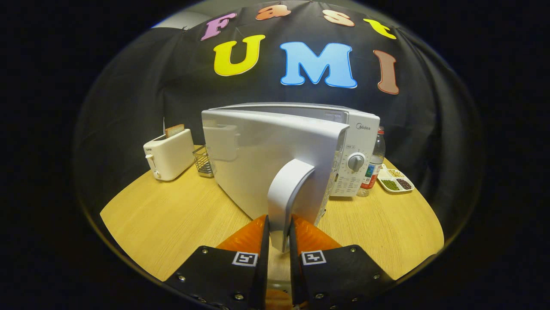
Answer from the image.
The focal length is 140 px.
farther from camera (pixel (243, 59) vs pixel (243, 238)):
pixel (243, 59)
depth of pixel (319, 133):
4 inches
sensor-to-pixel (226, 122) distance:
8 inches
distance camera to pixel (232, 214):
11 inches
